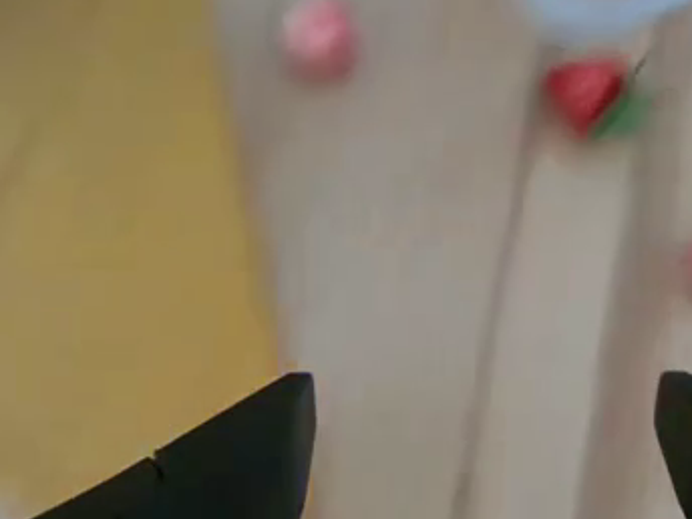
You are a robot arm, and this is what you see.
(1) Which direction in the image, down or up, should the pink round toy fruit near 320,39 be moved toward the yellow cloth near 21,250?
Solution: down
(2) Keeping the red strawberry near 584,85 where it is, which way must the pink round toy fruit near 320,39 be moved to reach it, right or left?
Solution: right
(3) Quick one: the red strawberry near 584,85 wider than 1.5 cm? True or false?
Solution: true
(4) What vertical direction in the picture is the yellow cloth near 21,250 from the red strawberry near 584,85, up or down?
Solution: down
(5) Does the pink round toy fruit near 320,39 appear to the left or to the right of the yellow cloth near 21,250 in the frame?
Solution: right
